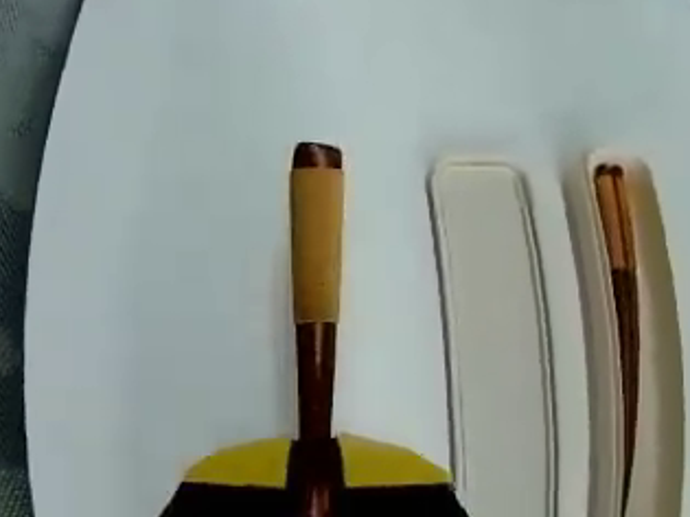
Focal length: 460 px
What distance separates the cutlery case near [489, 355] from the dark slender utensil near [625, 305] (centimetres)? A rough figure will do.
8 centimeters.

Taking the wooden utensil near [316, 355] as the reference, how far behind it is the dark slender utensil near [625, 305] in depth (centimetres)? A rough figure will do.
9 centimeters.

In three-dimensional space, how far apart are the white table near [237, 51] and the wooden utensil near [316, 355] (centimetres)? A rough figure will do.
19 centimeters.

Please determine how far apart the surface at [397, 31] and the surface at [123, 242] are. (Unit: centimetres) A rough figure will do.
20 centimeters.

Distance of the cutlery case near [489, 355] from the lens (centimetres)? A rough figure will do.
21 centimeters.

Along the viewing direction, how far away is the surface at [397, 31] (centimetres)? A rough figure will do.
26 centimeters.

